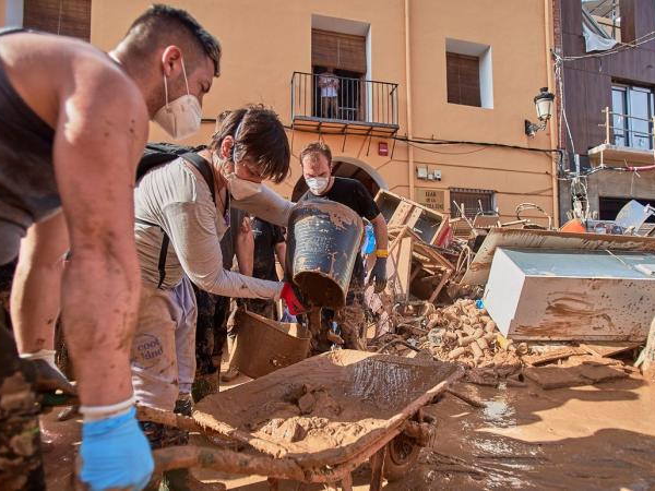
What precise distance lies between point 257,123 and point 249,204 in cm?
69

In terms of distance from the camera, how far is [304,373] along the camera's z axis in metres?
2.60

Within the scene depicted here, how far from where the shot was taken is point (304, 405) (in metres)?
2.25

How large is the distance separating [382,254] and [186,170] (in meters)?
2.42

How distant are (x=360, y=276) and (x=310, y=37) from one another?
26.0 feet

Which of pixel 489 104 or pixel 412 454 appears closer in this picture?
pixel 412 454

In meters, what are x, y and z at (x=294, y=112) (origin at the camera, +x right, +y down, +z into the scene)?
(-0.70, -2.78, 9.68)

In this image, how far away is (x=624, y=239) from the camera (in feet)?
17.8

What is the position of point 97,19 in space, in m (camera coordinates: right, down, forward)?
(-4.34, -4.28, 8.79)

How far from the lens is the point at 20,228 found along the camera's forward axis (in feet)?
3.50

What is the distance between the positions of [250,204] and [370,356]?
3.88ft

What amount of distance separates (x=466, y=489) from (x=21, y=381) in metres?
2.30

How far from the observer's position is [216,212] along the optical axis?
208 cm

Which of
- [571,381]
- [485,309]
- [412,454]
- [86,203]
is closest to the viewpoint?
[86,203]

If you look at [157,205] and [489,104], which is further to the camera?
[489,104]

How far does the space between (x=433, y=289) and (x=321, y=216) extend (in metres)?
4.98

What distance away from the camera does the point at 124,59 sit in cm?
126

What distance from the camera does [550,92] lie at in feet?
36.6

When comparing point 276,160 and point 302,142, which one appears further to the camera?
point 302,142

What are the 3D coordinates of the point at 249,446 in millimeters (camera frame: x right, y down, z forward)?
(-317, 819, 1881)

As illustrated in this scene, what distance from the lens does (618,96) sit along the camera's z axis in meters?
13.4

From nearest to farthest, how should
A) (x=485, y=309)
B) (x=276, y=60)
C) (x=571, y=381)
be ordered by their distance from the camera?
(x=571, y=381) → (x=485, y=309) → (x=276, y=60)

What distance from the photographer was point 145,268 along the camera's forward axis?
212 cm
